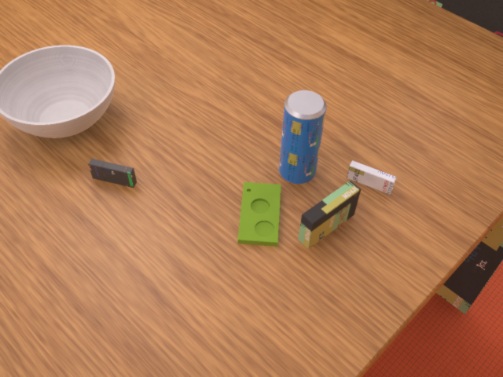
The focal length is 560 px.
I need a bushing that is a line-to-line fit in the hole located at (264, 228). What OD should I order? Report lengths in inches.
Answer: 1.0in.
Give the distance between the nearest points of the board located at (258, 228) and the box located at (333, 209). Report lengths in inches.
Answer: 1.0in.
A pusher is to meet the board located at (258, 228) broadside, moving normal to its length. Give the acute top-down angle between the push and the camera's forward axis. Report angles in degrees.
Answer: 86°.
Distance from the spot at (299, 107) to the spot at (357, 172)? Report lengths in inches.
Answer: 5.7in.
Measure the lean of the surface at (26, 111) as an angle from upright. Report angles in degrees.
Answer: 45°.
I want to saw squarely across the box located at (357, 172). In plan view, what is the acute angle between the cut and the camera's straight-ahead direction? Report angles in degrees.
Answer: 27°.
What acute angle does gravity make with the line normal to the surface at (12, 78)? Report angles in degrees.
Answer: 70°.
